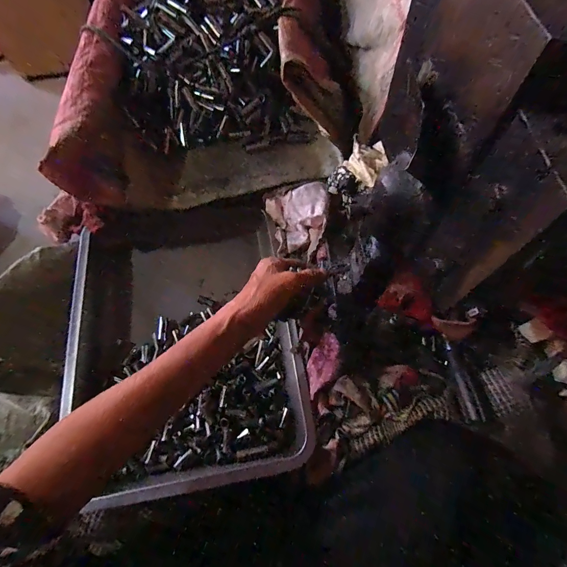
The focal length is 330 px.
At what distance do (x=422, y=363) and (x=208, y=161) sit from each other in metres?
0.431

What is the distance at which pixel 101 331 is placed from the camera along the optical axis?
1.459 feet

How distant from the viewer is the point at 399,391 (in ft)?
1.315

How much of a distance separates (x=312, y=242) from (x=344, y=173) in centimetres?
11.1

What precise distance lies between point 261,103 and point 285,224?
0.669 ft

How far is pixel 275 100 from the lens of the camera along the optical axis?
52.7cm

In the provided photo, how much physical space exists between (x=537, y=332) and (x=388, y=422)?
0.209 meters

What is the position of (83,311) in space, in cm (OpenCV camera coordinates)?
(-26.0, 3.6, 43.7)

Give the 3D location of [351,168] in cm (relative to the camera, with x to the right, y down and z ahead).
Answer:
(7.8, -13.1, 37.8)

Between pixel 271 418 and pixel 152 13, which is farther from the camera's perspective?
pixel 152 13

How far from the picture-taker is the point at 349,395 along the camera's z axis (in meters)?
0.390

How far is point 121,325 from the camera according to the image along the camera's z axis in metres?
0.464

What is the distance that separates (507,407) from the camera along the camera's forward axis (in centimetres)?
36.5

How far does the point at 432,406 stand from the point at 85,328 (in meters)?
0.430

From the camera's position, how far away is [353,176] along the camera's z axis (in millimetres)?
374

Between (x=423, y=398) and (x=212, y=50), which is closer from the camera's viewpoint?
(x=423, y=398)

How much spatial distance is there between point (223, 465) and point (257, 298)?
8.01 inches

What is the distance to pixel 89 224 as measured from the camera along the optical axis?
0.478m

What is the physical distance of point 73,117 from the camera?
44.2 cm

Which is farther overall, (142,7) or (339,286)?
(142,7)

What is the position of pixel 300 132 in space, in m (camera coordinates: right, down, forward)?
(0.027, -0.241, 0.529)
